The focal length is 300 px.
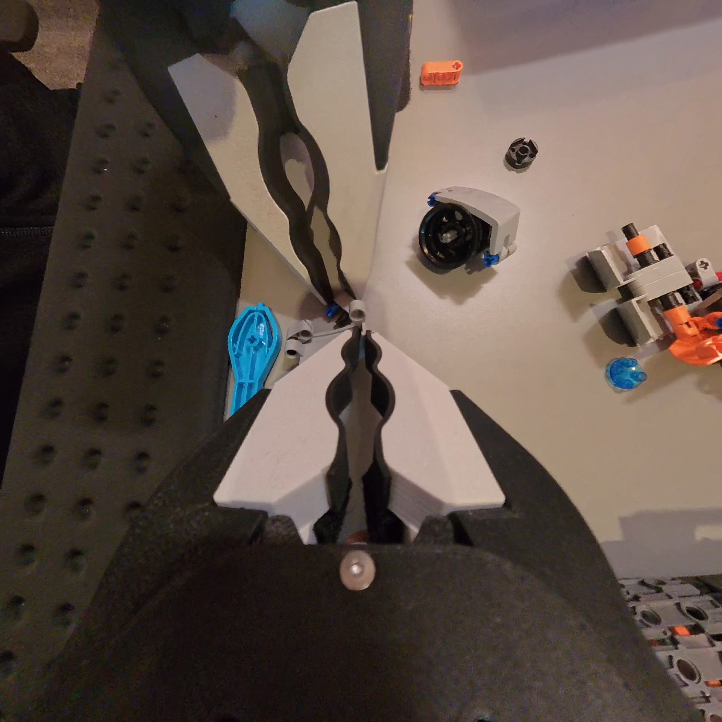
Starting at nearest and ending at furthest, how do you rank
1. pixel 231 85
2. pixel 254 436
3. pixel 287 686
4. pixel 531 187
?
pixel 287 686, pixel 254 436, pixel 231 85, pixel 531 187

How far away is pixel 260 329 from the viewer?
0.535ft

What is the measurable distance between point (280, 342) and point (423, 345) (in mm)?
77

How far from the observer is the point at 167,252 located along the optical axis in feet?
0.508

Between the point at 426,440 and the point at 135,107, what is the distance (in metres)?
0.232

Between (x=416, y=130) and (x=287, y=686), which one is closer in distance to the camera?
(x=287, y=686)

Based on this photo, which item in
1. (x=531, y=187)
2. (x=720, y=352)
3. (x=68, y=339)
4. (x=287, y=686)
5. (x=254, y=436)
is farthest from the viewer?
(x=531, y=187)

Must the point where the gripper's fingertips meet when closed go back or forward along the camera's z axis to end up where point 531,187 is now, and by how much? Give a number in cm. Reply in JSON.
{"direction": "forward", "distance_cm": 2.1}

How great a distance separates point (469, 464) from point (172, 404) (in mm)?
135

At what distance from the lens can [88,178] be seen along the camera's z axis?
16.3cm

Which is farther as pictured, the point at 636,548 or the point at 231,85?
the point at 636,548

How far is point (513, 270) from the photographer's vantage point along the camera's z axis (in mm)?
167

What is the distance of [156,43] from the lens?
0.310 feet

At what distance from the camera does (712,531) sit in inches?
5.64

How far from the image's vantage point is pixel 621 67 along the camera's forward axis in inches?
7.15

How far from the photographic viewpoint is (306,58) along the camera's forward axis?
91mm

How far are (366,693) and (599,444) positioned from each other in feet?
0.538

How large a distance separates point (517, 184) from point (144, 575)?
22.4 cm

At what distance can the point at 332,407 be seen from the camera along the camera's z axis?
0.090 m

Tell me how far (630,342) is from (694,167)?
0.110 metres

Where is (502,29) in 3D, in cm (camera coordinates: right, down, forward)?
(8.8, -20.7, 18.9)

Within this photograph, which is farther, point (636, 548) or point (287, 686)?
point (636, 548)

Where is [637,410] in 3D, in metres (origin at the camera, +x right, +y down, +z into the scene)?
(0.140, 0.025, 0.153)

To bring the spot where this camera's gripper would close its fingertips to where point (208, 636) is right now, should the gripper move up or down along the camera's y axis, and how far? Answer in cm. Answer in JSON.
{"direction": "down", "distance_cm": 5.3}

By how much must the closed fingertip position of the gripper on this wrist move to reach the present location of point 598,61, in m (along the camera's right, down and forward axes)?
(0.143, -0.166, 0.030)

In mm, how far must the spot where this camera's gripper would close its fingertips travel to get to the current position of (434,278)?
53

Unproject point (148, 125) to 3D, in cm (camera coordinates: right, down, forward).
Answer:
(-11.6, -12.9, 16.6)
